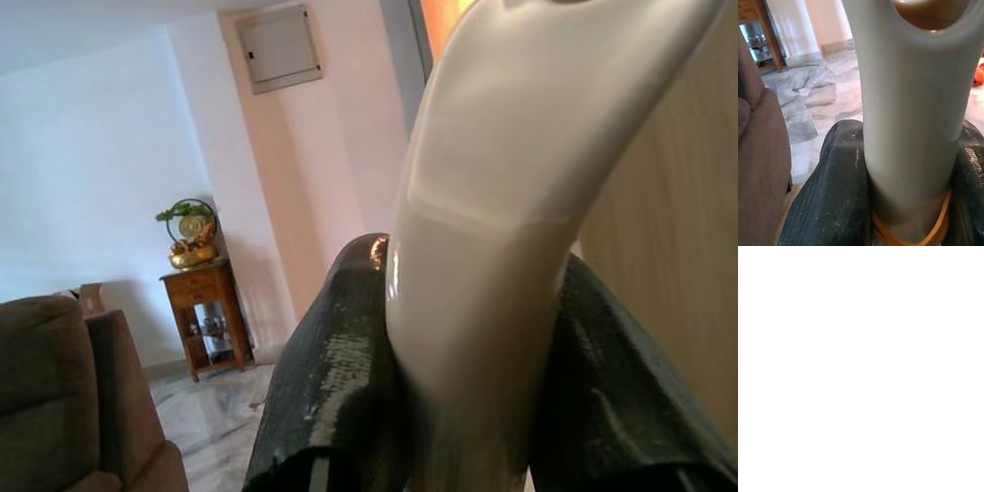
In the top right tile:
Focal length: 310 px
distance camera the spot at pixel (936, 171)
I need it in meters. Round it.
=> 0.06 m
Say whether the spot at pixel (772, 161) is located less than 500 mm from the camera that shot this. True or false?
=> false
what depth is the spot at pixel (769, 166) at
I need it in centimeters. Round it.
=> 100 cm
